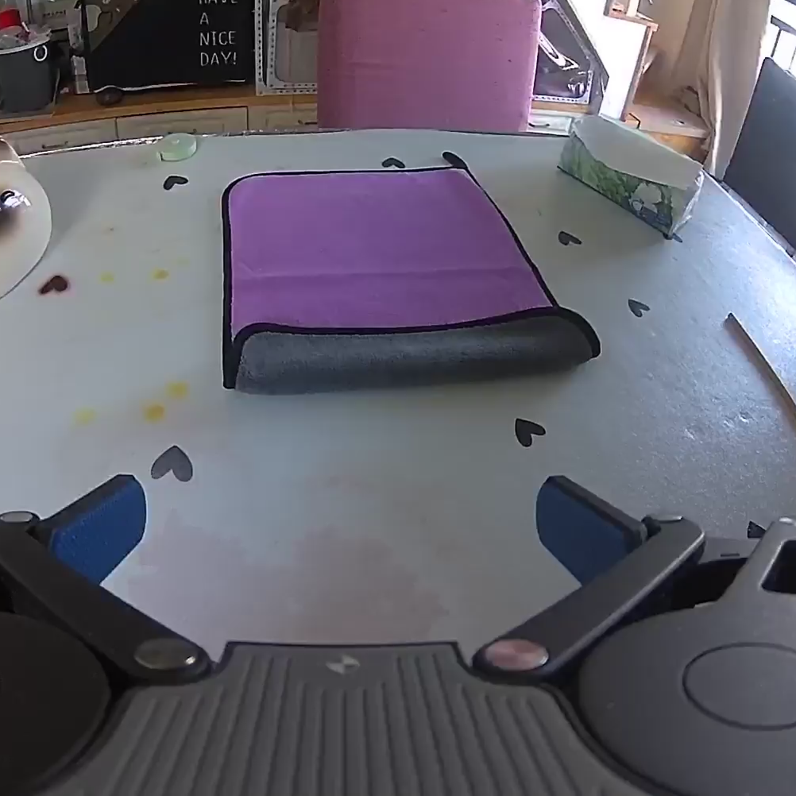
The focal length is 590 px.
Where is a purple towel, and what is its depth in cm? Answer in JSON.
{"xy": [384, 277], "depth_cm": 52.1}
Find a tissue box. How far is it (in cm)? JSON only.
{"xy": [644, 177], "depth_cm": 60.5}
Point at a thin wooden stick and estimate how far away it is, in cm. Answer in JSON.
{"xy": [759, 357], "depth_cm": 48.7}
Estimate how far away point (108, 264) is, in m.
0.517
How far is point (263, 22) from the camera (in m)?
1.779
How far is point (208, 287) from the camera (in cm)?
50.2
